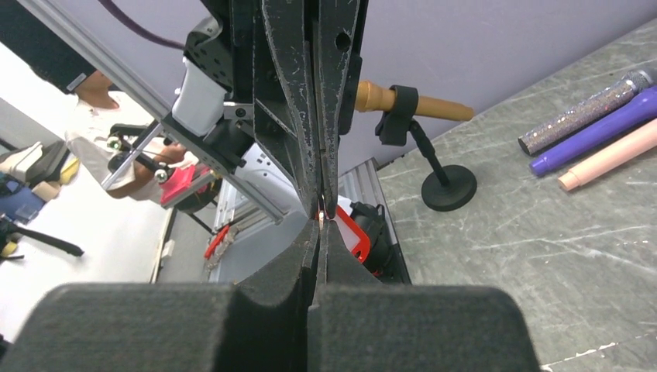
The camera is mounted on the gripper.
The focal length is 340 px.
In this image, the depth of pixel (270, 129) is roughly 0.192 m.
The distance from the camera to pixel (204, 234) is 2.702 m.
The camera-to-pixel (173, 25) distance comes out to 0.621 m.
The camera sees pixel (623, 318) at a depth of 0.412 m.
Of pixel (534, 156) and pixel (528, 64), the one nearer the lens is pixel (534, 156).
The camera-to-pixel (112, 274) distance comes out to 2.448 m.
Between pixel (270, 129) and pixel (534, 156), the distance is 0.594 m.
